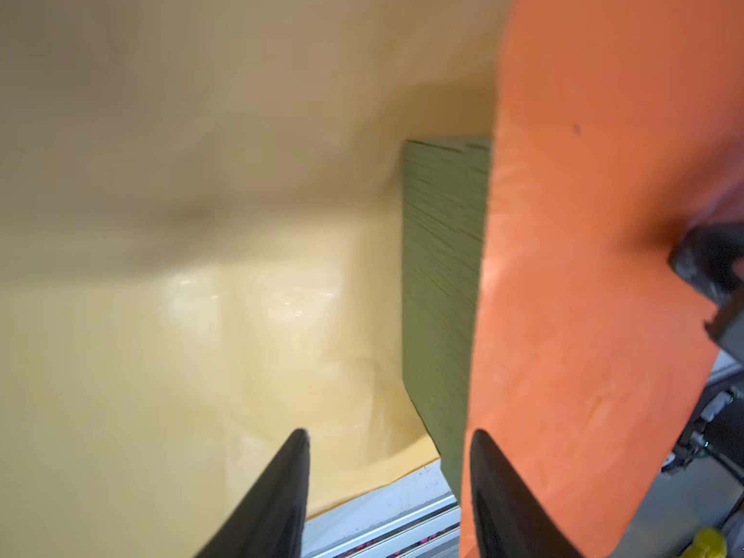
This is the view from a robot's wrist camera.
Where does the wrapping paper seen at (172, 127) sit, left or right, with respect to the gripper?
Left
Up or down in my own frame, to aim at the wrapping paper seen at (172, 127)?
Up
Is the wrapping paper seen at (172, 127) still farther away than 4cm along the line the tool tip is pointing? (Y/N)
Y
